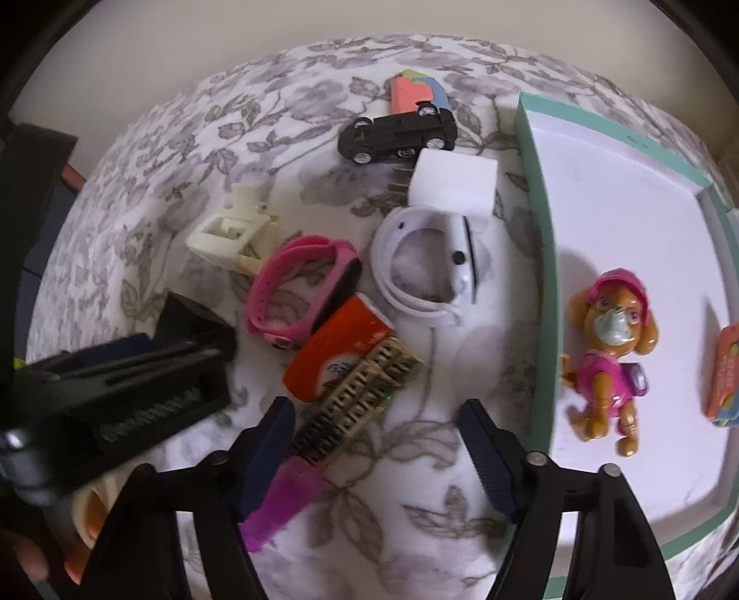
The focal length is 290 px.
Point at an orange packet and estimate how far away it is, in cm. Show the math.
Location: (358, 326)
Edge pixels: (316, 331), (351, 369)
Size in the image = √((351 − 316)² + (369 − 331)²) = 52 px
True size ≈ 2.1 cm
Depth = focal length × true size / size in the image = 290 × 2.1 / 52 = 11.7 cm
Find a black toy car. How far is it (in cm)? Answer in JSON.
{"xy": [393, 136], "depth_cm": 14.2}
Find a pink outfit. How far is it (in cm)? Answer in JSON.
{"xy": [596, 361], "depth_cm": 9.2}
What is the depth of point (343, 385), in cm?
11.9
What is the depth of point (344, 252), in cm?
13.4
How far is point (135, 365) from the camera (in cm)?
7.3
